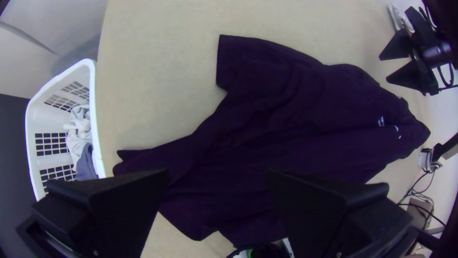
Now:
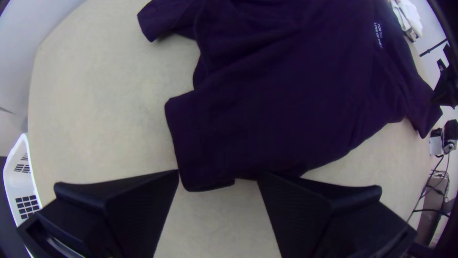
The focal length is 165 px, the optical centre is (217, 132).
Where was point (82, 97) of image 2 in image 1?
[199, 38]
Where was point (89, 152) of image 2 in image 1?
[203, 77]
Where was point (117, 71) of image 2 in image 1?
[235, 31]
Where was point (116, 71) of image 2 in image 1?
[234, 31]
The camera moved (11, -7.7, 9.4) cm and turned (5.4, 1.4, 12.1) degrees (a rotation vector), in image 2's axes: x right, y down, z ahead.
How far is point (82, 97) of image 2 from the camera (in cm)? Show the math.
Same point in image 1: (199, 38)
Lens distortion: too large to triangulate
Estimated depth ≈ 15.9 cm
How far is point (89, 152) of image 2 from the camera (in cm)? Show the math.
Same point in image 1: (203, 77)
Lens distortion: too large to triangulate
Estimated depth ≈ 15.2 cm
